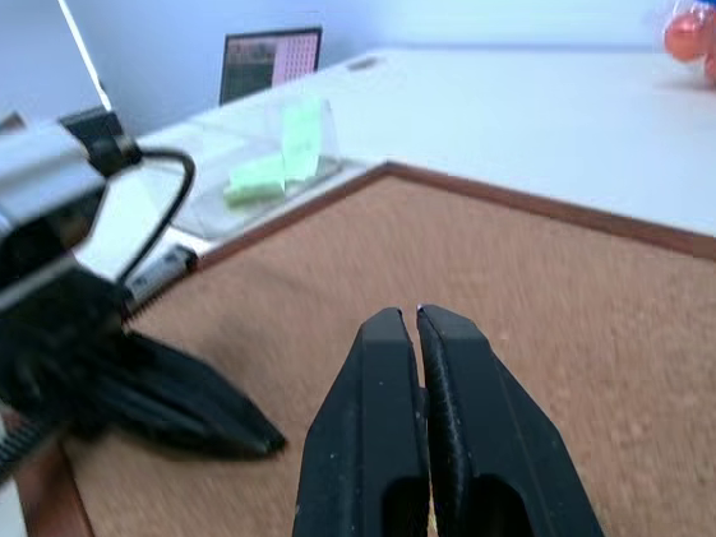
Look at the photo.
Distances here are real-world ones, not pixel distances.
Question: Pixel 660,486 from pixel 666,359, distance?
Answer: Roughly 54 millimetres.

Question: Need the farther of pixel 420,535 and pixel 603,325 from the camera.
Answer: Probably pixel 603,325.

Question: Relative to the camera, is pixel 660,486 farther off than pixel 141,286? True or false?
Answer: False

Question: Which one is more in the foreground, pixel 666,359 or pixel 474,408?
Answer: Pixel 474,408 is the nearer one.

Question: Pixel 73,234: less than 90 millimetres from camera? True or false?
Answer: False

